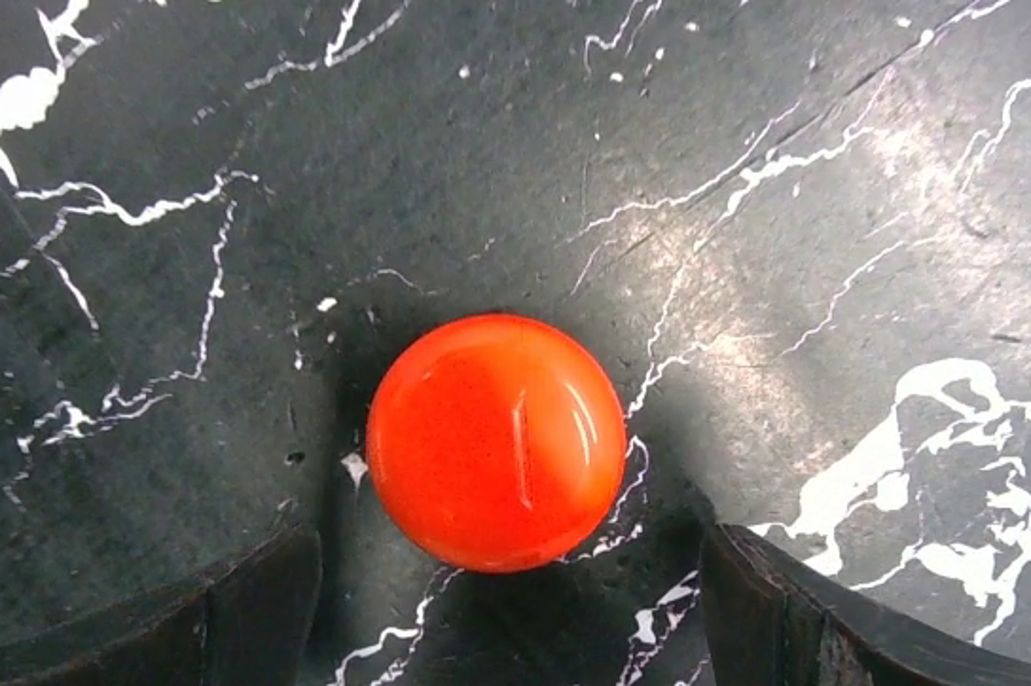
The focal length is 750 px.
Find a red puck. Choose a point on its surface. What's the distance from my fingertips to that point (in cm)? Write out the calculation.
Where the fingertips would meet: at (508, 538), depth ≈ 14.9 cm
Red puck: at (495, 438), depth ≈ 13.5 cm
Forward = object depth - fingertip depth = 13.5 - 14.9 = -1.4 cm
Right of the fingertips ≈ -0.2 cm
Down from the fingertips ≈ -2.0 cm
Distance = √(forward² + right² + down²) = √((-1.4)² + (-0.2)² + (-2.0)²) = 2.4 cm
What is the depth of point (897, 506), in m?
0.16
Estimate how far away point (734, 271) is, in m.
0.15
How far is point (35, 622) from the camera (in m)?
0.17
